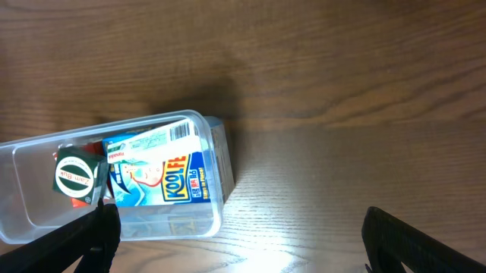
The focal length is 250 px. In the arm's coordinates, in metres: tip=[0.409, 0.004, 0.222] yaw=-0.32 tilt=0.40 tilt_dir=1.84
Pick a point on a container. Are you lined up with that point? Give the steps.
Container: at (36, 208)
Going straight down, the gripper lands at: (282, 145)
Error right in the picture ~ -0.353 m
Error up in the picture ~ -0.102 m
Picture right, in the arm's axes = (cos(yaw), sin(yaw)) = (cos(-0.32), sin(-0.32)) = (0.949, -0.315)
Picture up, in the arm's axes = (-sin(yaw), cos(yaw)) = (0.315, 0.949)
Move = error right * picture right + error up * picture up = -0.353 * (0.949, -0.315) + (-0.102) * (0.315, 0.949) = (-0.367, 0.014) m
Target = tip + move = (0.409, 0.004) + (-0.367, 0.014) = (0.042, 0.018) m
Distance to move = sqrt((-0.367)**2 + 0.014**2) = 0.367 m
Lined up (within 0.02 m)? 0.367 >= 0.02, so no
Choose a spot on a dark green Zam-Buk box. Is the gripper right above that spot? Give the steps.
Dark green Zam-Buk box: at (81, 166)
Going straight down, the gripper lands at: (282, 145)
Error right in the picture ~ -0.254 m
Error up in the picture ~ -0.031 m
Picture right, in the arm's axes = (cos(yaw), sin(yaw)) = (cos(-0.32), sin(-0.32)) = (0.949, -0.315)
Picture up, in the arm's axes = (-sin(yaw), cos(yaw)) = (0.315, 0.949)
Move = error right * picture right + error up * picture up = -0.254 * (0.949, -0.315) + (-0.031) * (0.315, 0.949) = (-0.251, 0.051) m
Target = tip + move = (0.409, 0.004) + (-0.251, 0.051) = (0.158, 0.055) m
Distance to move = sqrt((-0.251)**2 + 0.051**2) = 0.256 m
Lined up (within 0.02 m)? 0.256 >= 0.02, so no
